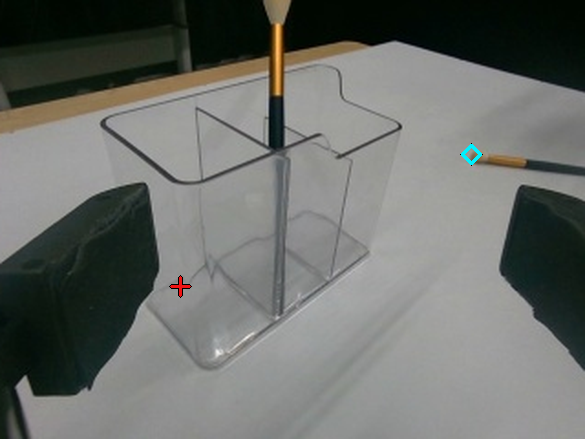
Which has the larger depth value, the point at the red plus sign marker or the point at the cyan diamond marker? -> The point at the cyan diamond marker is the more distant one.
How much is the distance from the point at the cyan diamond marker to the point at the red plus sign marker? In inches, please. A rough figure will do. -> That's roughly 12 inches.
